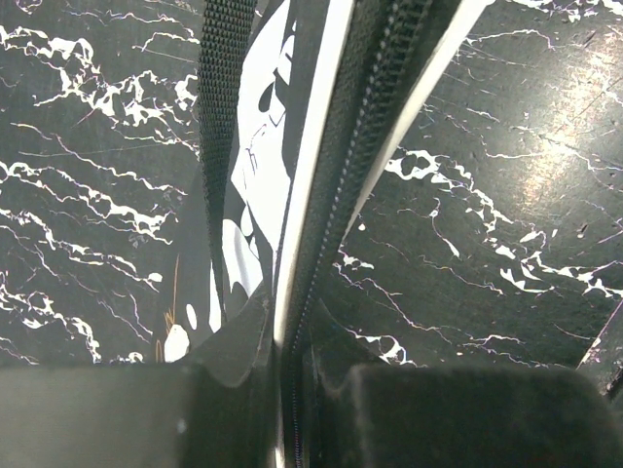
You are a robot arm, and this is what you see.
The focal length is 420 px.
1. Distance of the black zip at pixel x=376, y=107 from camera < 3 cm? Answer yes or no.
no
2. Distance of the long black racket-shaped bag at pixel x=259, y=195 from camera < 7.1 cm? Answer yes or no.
no
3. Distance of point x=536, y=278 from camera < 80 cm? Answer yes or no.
yes
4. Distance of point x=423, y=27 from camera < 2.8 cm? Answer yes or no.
no
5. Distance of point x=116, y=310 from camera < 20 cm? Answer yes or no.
no
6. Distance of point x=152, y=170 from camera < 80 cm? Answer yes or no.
yes
